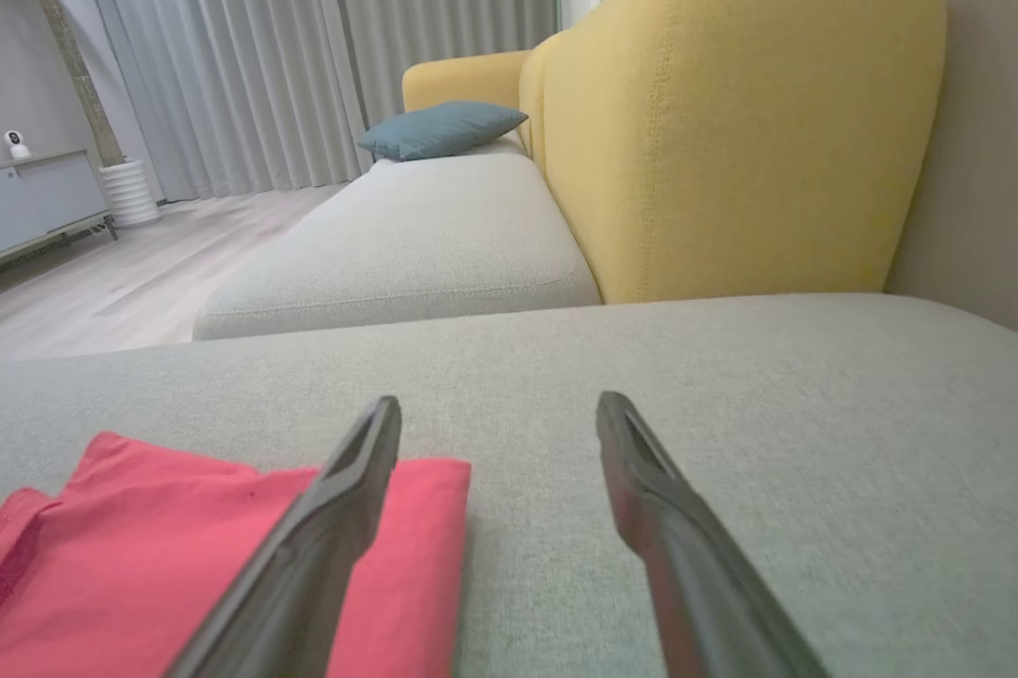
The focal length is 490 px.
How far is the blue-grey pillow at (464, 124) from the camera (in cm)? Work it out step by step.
Real span ~ 54.6 cm
Edge pixels: (368, 150), (517, 110)
Span in pixels = sqrt((517 - 368)**2 + (150 - 110)**2) = 154 px
Distance from the camera = focal length * real span / span in pixels = 490 * 54.6 / 154 = 173.7 cm
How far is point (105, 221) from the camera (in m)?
2.708
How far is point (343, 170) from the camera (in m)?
3.611
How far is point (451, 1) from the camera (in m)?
3.125
